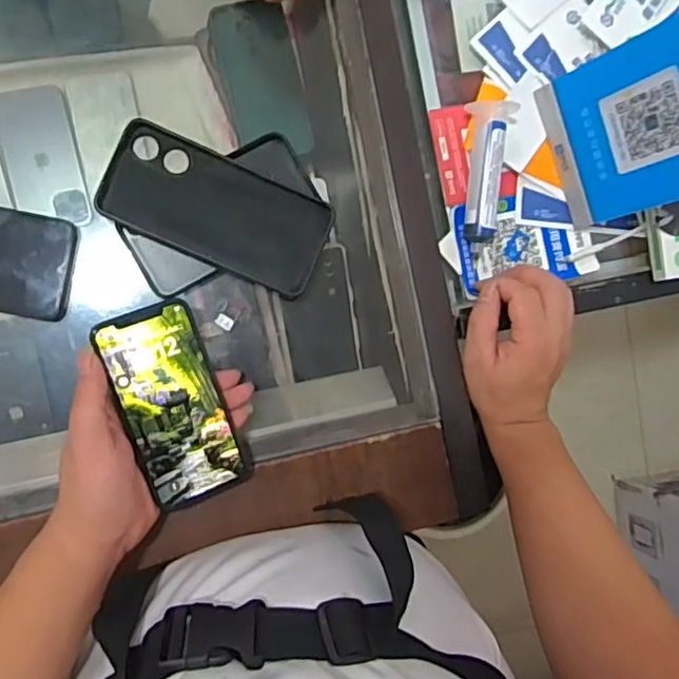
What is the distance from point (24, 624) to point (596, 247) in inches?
19.61

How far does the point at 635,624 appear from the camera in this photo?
0.415m

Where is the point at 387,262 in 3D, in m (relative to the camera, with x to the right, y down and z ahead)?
(0.040, -0.064, 0.528)

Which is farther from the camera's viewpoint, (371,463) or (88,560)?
(371,463)

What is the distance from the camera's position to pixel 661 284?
554 mm

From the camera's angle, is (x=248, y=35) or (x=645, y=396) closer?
(x=248, y=35)

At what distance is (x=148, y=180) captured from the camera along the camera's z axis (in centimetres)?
47.1

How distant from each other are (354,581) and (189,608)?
10.2 cm

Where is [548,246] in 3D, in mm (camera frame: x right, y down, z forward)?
(179, -80, 545)

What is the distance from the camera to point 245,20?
26.03 inches

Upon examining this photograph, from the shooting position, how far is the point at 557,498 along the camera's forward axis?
47.7 centimetres

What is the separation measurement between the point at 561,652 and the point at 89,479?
1.116 ft

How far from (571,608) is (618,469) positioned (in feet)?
3.945

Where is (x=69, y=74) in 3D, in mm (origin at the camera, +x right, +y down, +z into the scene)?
(-307, -301, 725)

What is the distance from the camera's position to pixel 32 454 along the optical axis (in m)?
0.524

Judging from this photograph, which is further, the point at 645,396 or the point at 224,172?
the point at 645,396

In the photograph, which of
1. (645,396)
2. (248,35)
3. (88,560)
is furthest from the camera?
(645,396)

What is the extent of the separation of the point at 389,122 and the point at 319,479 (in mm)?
288

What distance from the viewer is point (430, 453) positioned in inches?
20.27

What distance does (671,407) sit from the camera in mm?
1554

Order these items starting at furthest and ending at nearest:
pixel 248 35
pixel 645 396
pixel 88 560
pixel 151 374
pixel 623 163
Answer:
1. pixel 645 396
2. pixel 248 35
3. pixel 623 163
4. pixel 151 374
5. pixel 88 560

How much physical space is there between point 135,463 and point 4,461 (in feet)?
0.496

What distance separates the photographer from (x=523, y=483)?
0.491 meters
